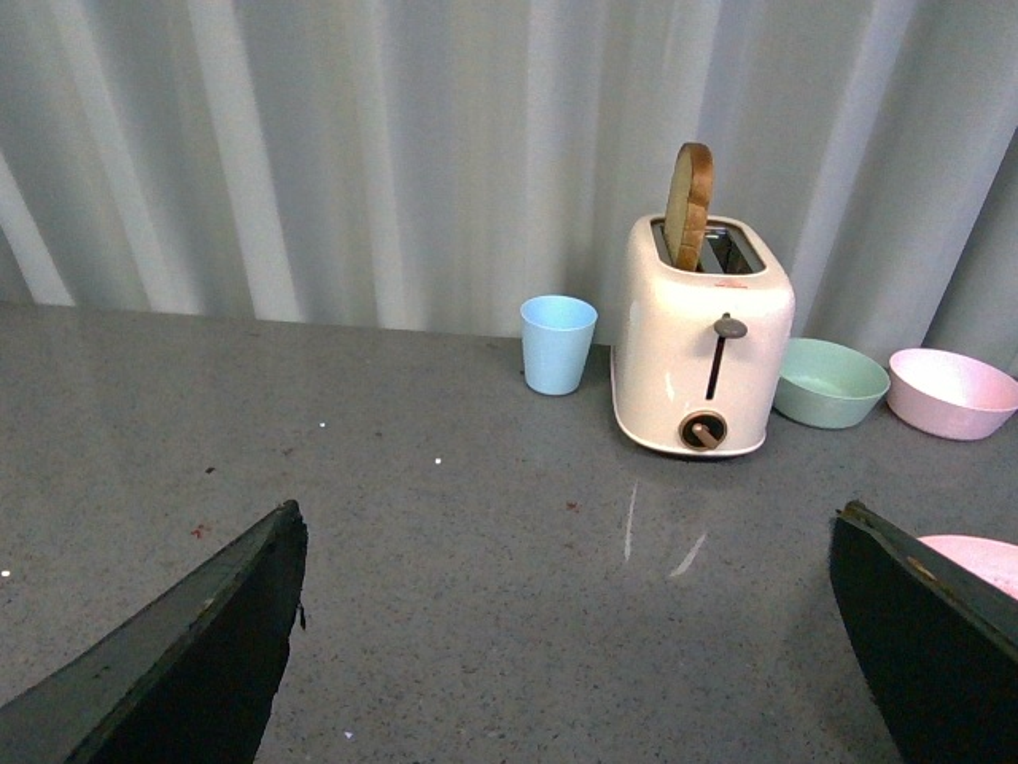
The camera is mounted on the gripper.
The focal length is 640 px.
How about the toaster, does it exceed 4 in across? (yes/no)
Answer:
Yes.
What's the z-distance of the toaster from the camera? Tell me briefly.
Answer:
The z-distance from the camera to the toaster is 19.9 in.
In this picture, how far from the camera is the pink plate near (988, 557)? Tell me briefly.
Answer:
Seen from the camera, the pink plate near (988, 557) lies at a depth of 17.5 in.
